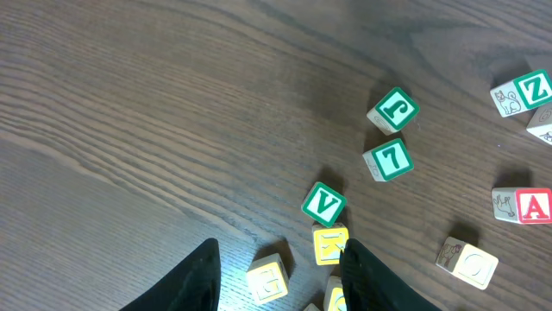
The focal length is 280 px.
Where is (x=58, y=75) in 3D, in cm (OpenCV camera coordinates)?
(-24.3, -8.9, 30.6)

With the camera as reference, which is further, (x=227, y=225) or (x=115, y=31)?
(x=115, y=31)

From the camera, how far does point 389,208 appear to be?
273 millimetres

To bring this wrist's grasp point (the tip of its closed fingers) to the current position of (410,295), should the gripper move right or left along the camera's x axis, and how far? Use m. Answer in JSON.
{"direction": "right", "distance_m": 0.030}

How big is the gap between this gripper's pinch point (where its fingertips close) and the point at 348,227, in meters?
0.195

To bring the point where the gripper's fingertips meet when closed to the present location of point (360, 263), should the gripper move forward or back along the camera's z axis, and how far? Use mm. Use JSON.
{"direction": "back", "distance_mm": 20}

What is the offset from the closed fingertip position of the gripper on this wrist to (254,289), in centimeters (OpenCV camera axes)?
(-2.0, 8.4, 15.0)

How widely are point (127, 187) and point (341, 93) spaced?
0.793ft

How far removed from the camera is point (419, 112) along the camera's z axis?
0.917 ft

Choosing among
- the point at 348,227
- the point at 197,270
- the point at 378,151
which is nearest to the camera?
the point at 197,270

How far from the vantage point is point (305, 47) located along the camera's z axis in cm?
29.2

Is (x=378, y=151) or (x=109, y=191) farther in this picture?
(x=109, y=191)

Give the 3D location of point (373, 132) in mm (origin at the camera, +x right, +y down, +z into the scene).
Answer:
(95, -23, 280)

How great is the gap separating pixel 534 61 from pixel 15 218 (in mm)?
559

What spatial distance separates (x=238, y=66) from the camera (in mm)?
295

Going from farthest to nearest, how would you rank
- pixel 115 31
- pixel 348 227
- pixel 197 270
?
pixel 115 31 > pixel 348 227 > pixel 197 270

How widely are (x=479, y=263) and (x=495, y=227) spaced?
5.3 cm

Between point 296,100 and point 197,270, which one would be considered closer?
point 197,270

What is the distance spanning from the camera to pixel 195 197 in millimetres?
286

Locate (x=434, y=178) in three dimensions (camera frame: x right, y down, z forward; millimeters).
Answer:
(153, 22, 273)

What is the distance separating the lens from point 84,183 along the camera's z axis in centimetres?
29.4

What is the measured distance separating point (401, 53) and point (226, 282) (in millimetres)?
291

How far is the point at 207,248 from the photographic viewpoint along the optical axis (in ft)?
0.281

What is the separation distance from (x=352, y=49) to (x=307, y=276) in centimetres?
23.3

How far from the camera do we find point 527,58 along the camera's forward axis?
277mm

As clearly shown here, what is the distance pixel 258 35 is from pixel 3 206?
32.8 centimetres

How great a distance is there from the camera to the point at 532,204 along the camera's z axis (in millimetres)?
237
